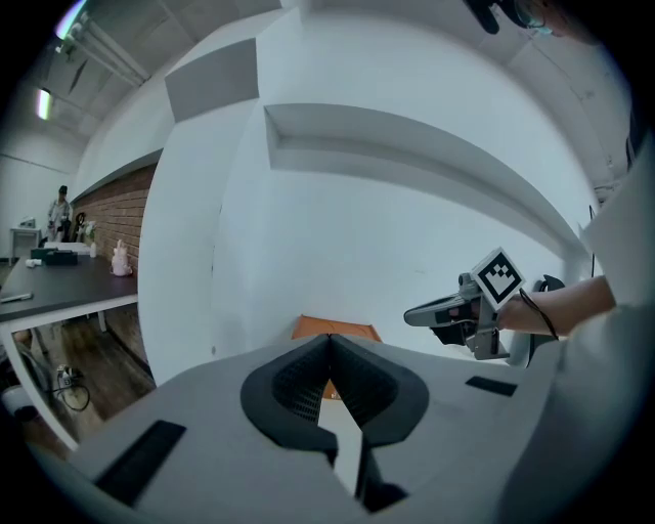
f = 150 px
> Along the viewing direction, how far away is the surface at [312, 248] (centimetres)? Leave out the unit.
51.8
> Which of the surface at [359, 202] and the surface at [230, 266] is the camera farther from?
surface at [359, 202]
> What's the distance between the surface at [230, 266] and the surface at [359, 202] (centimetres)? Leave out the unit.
45.8
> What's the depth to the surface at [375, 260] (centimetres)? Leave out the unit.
51.1
